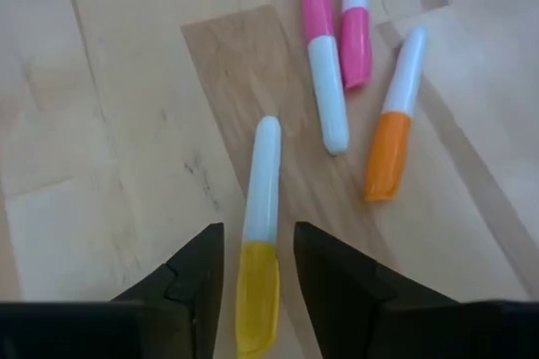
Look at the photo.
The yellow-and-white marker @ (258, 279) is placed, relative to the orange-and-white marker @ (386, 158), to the left in this shot.
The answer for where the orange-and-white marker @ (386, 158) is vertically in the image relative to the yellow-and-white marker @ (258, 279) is up.
